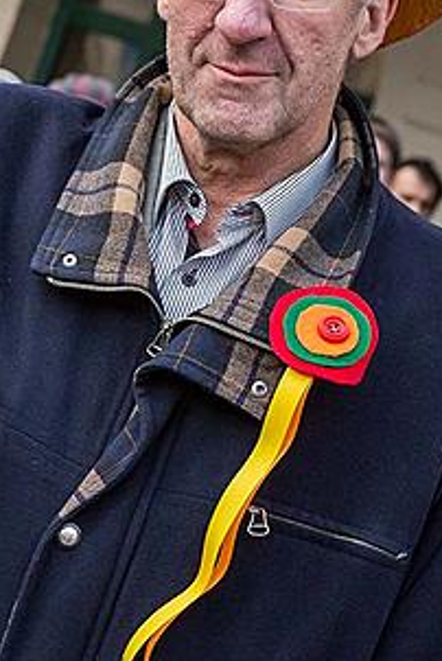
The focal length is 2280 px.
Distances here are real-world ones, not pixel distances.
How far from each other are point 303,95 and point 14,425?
0.45 metres

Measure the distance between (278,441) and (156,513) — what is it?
0.14 metres

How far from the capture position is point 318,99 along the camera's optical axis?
7.85 ft

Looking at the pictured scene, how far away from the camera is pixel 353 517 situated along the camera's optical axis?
7.73ft

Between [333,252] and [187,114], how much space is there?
22cm

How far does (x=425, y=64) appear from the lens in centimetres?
1102

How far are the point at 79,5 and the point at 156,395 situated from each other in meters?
10.3

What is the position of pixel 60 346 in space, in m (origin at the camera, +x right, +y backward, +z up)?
(-0.17, -2.36, -0.02)

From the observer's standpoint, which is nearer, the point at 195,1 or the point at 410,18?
the point at 195,1

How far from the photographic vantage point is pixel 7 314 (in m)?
2.41

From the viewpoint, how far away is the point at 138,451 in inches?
89.6

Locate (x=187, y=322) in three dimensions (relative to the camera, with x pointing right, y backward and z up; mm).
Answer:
(-35, -2343, 8)

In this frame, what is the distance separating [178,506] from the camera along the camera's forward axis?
2.30 metres

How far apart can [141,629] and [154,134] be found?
0.57 m

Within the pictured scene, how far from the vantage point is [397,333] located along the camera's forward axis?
8.01ft

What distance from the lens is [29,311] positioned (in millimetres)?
2392

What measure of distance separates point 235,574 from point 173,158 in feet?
1.51

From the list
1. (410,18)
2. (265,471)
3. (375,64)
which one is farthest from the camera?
(375,64)

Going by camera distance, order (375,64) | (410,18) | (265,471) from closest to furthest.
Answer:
1. (265,471)
2. (410,18)
3. (375,64)

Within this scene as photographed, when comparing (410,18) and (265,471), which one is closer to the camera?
(265,471)

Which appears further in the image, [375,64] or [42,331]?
[375,64]

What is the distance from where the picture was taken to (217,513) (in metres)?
2.27

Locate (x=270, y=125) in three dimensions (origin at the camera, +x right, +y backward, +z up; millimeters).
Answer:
(51, -2351, 211)
